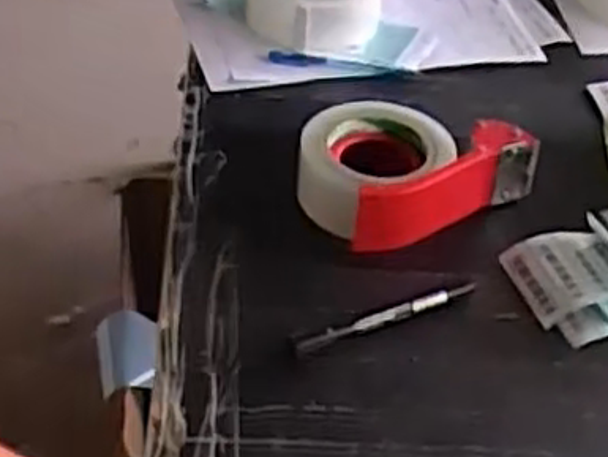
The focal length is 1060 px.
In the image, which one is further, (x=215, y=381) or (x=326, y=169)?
(x=326, y=169)

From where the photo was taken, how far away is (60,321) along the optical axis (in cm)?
188.4

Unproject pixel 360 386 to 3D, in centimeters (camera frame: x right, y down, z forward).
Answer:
(3.6, 9.9, 67.7)

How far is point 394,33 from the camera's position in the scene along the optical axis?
0.972 m

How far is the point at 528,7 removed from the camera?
1.052 m

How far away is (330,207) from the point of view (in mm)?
753

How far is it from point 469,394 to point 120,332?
0.602 meters

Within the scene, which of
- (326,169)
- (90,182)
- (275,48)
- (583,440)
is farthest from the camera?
(90,182)

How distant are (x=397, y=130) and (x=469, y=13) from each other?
0.932 ft

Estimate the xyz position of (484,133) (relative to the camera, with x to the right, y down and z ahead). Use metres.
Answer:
(0.132, -0.069, 0.771)

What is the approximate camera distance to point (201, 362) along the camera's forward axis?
688 millimetres

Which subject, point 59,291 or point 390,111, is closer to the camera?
point 390,111

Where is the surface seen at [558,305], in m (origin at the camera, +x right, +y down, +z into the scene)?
(0.175, 0.053, 0.733)

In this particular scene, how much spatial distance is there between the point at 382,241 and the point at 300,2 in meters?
0.266

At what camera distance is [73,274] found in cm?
190.1

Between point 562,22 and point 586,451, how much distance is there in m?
0.534

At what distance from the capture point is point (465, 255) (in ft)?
2.516

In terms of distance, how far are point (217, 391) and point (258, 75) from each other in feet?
1.115

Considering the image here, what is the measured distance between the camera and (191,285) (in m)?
0.745

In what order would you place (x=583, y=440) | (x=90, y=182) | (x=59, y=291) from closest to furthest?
(x=583, y=440) < (x=59, y=291) < (x=90, y=182)

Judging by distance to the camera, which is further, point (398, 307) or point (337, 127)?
point (337, 127)

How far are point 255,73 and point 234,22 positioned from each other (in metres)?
0.103

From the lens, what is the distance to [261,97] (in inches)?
35.58
